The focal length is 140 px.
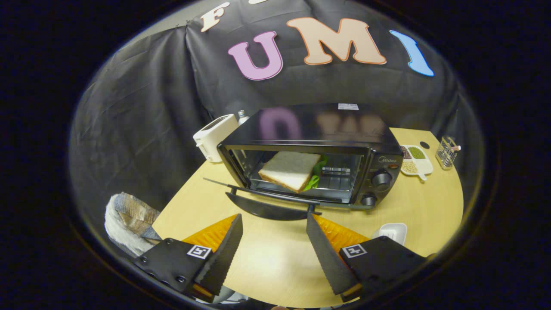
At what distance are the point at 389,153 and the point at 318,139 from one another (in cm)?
10.7

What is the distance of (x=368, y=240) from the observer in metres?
0.07

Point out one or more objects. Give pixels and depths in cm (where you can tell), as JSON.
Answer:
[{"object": "sandwich", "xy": [291, 170], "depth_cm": 27.5}, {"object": "bottle", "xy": [242, 116], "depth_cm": 51.5}, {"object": "small white dish", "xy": [392, 232]}, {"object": "white toaster", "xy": [214, 137], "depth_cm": 51.2}, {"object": "oven", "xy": [314, 157], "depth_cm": 28.6}, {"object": "clear holder", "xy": [447, 151]}]

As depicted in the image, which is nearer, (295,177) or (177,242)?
(177,242)

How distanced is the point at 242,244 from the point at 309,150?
287 millimetres

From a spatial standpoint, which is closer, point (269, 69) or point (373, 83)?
point (373, 83)

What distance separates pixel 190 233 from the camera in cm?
31.6

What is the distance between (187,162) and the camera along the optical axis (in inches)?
29.01

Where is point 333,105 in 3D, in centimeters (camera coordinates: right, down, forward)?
(13.4, -15.5, 30.4)

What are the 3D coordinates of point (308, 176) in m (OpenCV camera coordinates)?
(0.054, 0.033, 0.251)

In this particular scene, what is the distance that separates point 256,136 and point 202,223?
33.9 centimetres

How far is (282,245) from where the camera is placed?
0.25 metres

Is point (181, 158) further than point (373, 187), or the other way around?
point (181, 158)

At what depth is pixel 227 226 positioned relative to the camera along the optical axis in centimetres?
10.5

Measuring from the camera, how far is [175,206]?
16.69 inches

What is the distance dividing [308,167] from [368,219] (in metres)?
0.20

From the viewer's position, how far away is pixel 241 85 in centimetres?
66.7

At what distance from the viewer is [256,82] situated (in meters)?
0.64
